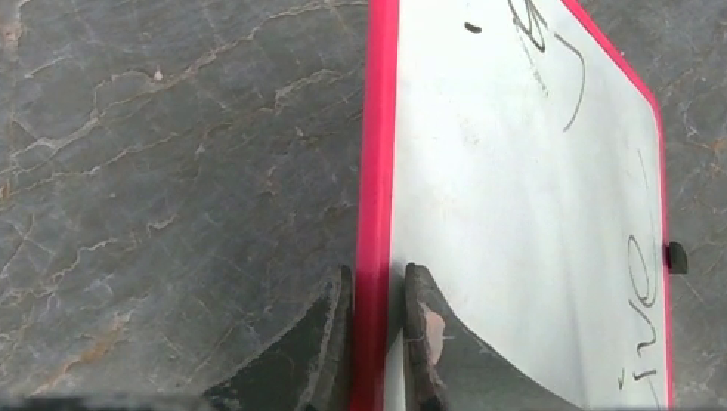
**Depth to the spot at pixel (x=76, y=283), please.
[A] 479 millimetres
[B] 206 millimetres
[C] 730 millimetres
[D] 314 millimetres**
[D]

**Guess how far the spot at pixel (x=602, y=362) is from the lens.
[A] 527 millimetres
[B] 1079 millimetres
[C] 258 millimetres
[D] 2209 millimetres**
[C]

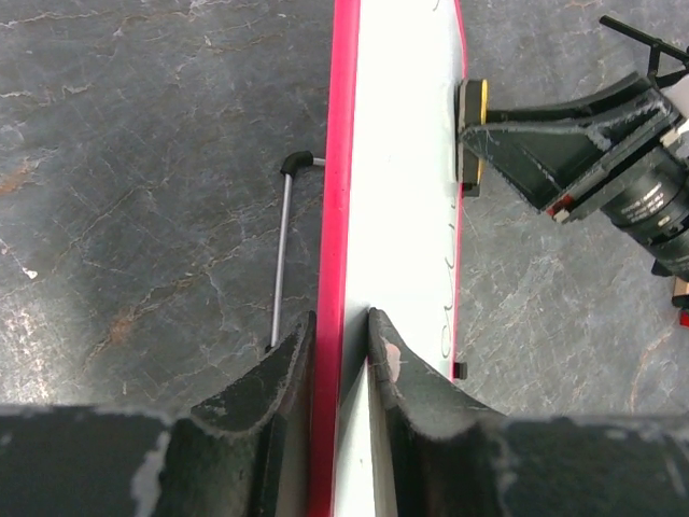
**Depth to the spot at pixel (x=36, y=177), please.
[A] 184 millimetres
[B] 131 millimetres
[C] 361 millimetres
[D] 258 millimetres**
[D]

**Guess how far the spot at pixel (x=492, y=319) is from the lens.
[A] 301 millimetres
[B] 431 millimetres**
[B]

